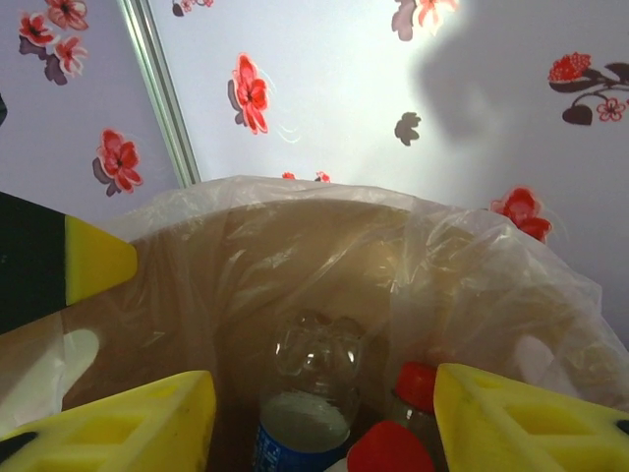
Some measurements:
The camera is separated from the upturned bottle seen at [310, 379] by 235 millimetres.
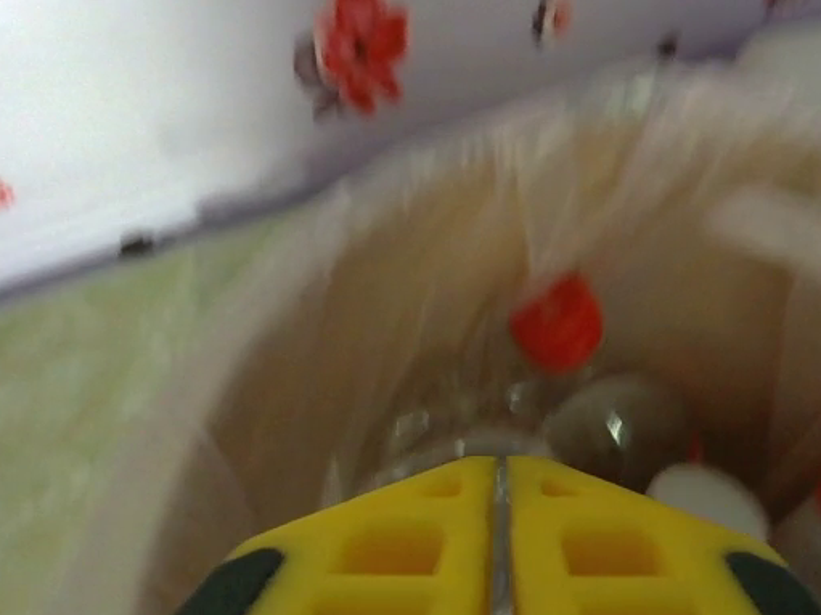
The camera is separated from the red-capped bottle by 204 millimetres.
